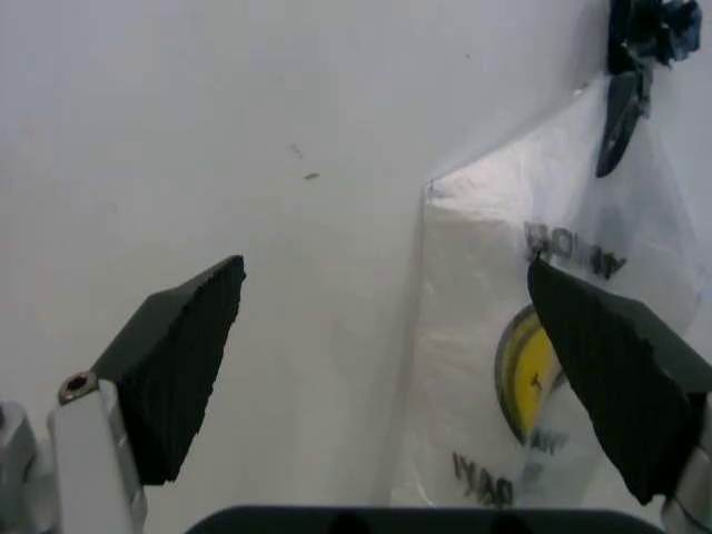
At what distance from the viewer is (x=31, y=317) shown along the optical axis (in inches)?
12.35

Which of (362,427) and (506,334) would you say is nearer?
(506,334)

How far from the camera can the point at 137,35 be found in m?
0.262

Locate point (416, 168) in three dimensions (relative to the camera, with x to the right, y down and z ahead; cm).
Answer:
(5.5, -6.6, 31.6)

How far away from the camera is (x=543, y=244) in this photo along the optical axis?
28.6 cm

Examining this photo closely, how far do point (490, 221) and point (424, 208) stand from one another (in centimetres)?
5.7

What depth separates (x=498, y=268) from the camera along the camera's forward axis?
29.9 centimetres

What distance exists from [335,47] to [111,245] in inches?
8.84

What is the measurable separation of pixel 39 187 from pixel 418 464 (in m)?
0.365

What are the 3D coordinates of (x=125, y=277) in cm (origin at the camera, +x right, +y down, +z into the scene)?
(-20.0, 0.6, 31.3)

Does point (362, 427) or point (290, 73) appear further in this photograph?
point (362, 427)

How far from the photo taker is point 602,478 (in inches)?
18.16

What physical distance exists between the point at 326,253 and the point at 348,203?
1.58 inches

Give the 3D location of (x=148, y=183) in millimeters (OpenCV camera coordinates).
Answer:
(-168, -52, 293)

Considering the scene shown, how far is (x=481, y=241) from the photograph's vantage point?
0.305m

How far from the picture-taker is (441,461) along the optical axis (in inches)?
12.60

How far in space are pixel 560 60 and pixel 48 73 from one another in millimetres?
403

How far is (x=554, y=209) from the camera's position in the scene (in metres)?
0.285

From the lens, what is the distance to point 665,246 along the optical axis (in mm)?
339

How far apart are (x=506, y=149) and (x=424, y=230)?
86 millimetres
